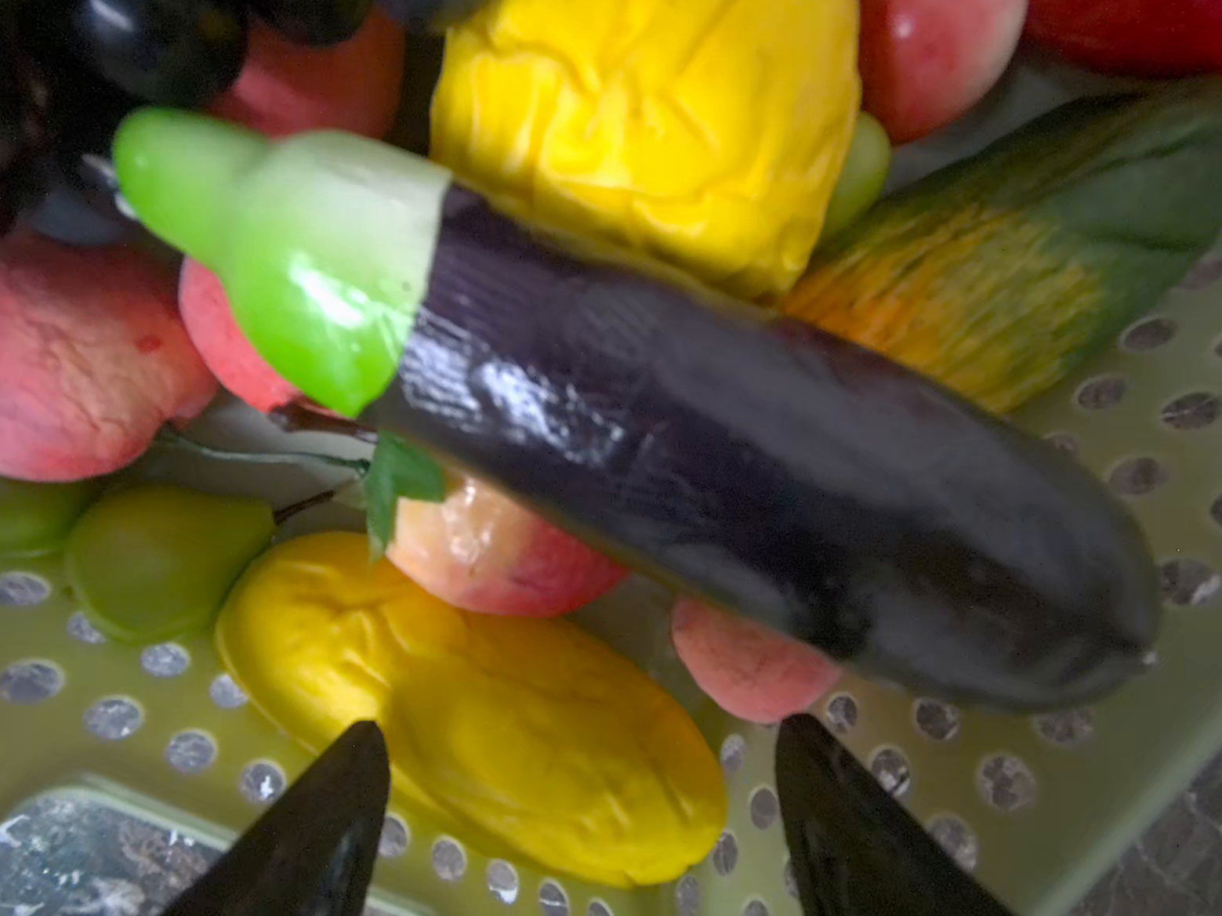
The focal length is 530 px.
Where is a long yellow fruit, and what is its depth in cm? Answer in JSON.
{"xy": [643, 111], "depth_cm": 6.6}
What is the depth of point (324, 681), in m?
0.110
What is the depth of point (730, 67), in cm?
6.6
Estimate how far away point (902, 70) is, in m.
0.095
